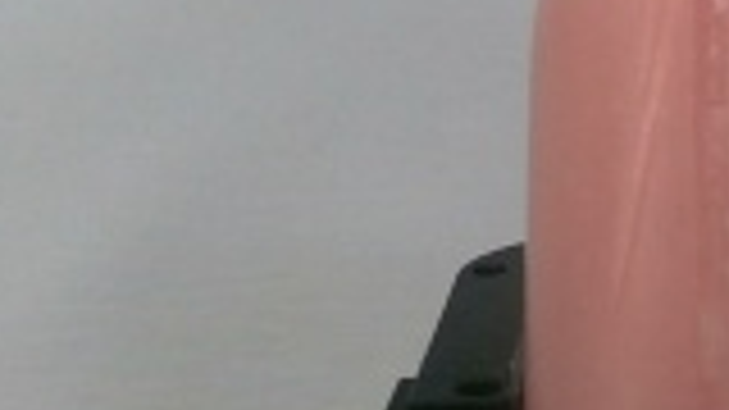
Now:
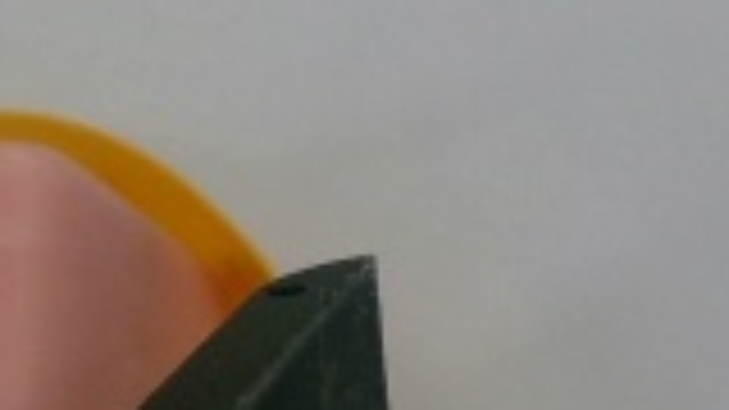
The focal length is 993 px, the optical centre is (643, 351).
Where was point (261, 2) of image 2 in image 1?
out of view
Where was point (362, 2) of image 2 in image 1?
out of view
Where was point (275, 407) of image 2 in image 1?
on the gripper
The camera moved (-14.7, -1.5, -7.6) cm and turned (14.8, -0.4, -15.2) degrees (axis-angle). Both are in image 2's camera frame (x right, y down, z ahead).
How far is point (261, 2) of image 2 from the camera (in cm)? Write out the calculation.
Same point in image 1: out of view, so can't triangulate
Estimated depth ≈ 26.2 cm
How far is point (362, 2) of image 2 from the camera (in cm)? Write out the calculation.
Same point in image 1: out of view, so can't triangulate
Estimated depth ≈ 26.9 cm
